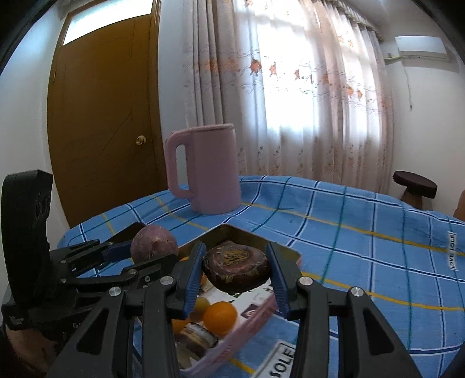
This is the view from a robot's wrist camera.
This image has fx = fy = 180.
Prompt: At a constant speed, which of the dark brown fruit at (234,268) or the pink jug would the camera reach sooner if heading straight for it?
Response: the dark brown fruit

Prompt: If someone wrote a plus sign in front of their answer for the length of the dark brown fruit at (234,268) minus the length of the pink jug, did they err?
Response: yes

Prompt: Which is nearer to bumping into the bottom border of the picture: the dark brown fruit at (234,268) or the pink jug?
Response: the dark brown fruit

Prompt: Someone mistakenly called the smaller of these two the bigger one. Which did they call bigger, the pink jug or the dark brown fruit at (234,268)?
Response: the dark brown fruit

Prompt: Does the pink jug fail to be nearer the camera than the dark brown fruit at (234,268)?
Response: yes

